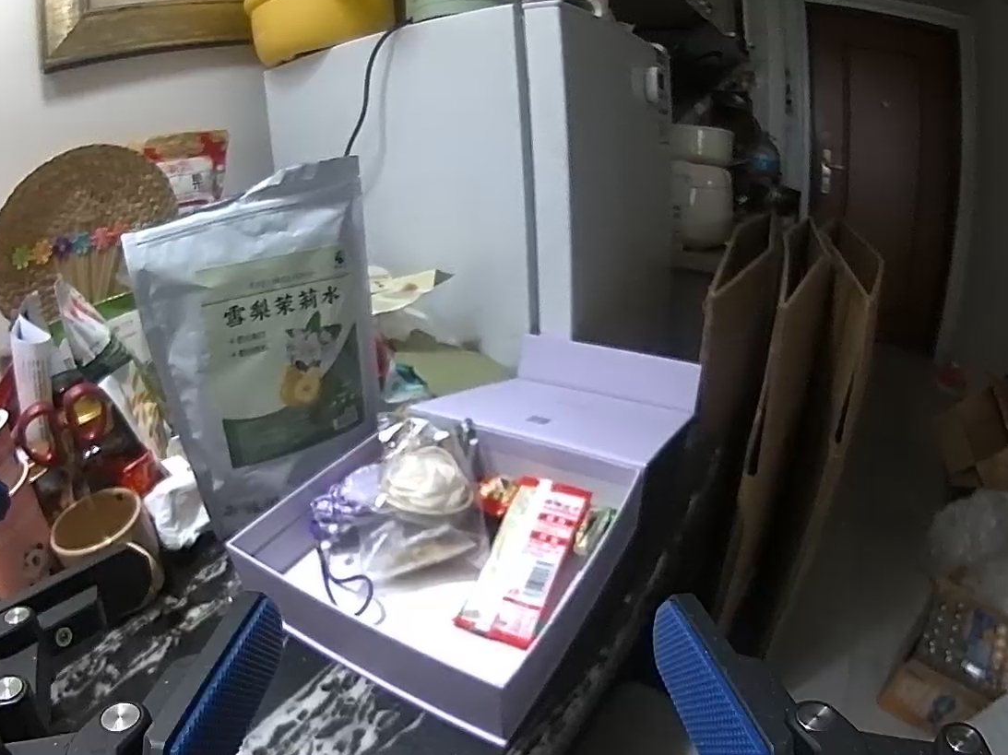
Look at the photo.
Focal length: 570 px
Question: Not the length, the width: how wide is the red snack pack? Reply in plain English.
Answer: The real-world width of the red snack pack is close to 51 millimeters.

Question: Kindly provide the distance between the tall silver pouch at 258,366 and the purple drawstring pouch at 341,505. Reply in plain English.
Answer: The tall silver pouch at 258,366 and the purple drawstring pouch at 341,505 are 124 millimeters apart.

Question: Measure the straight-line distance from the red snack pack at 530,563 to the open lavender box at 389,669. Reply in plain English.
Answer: Straight-line distance, the red snack pack to the open lavender box: 122 millimeters.

